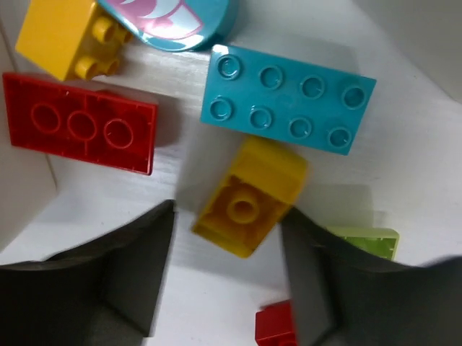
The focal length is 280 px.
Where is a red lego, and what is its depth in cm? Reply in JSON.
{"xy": [99, 127], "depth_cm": 11.9}
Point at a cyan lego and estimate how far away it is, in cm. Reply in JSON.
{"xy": [265, 95], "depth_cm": 11.0}
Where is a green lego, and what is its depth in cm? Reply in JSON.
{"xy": [379, 241], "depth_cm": 13.8}
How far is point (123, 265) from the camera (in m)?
0.083
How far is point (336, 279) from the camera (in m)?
0.062
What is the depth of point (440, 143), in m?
0.129
